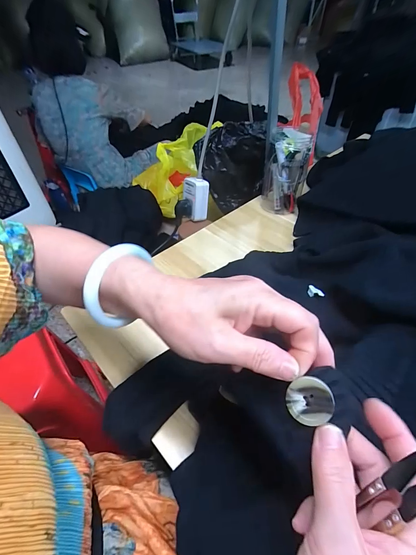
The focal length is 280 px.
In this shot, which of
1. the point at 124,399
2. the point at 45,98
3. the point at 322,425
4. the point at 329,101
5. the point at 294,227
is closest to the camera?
the point at 322,425

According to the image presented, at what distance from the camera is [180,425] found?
328 mm

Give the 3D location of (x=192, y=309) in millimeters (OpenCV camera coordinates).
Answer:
(-9, 19, 167)

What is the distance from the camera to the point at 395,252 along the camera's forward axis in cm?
34.7

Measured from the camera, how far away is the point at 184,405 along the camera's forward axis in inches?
13.36

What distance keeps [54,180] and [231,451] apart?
193.0 cm

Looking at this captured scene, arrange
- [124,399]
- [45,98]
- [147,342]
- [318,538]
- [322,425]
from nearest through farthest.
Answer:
[318,538]
[322,425]
[124,399]
[147,342]
[45,98]

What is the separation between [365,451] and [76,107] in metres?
1.50

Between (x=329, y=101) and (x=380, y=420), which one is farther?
(x=329, y=101)

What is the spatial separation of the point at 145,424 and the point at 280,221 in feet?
1.46

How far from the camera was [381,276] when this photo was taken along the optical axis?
0.34m

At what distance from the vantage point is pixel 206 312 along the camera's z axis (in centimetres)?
16.5

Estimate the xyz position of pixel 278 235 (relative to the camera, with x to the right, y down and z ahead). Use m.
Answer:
(0.142, -0.085, 0.573)

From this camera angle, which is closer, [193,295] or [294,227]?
[193,295]

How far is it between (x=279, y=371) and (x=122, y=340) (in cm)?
28.6

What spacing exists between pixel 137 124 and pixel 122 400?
4.718 ft

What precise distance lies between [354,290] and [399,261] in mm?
62

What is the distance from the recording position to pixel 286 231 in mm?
571

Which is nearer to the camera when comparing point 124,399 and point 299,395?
point 299,395

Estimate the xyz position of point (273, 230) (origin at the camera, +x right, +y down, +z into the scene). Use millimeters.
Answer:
(134, -96, 581)

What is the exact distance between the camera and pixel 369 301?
327 millimetres

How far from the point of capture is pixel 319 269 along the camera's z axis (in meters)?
0.39

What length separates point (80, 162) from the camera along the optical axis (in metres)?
1.35
